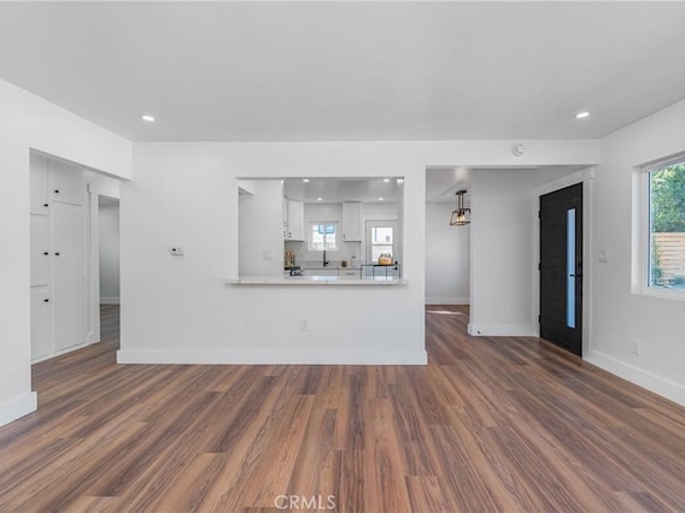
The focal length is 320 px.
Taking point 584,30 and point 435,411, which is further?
point 435,411

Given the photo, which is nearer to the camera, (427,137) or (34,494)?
(34,494)

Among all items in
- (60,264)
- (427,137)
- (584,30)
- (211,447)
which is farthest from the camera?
(60,264)

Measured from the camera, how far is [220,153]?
362 centimetres

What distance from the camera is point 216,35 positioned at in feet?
5.95

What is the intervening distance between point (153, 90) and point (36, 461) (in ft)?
8.33

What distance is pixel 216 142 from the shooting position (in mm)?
3630

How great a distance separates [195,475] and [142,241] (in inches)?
107

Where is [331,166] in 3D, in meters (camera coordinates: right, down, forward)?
(-0.12, -0.99, 3.53)

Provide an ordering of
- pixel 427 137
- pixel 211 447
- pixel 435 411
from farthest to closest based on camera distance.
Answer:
pixel 427 137
pixel 435 411
pixel 211 447

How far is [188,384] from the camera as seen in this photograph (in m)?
3.04

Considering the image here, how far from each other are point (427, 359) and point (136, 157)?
3961 mm

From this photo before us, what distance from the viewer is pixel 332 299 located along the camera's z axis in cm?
360

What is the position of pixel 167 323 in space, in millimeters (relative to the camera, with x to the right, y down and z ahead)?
(-1958, 751, 3667)

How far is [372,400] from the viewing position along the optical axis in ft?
8.64

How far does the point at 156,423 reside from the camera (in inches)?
93.1

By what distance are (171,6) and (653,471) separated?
3.58 metres

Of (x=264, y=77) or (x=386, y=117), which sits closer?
(x=264, y=77)

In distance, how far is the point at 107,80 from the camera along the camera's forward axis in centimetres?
232

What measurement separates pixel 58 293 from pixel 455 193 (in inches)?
252

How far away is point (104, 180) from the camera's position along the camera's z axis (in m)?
5.10

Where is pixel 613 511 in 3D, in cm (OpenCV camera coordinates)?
(129, 122, 145)

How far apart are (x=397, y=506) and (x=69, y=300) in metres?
4.59
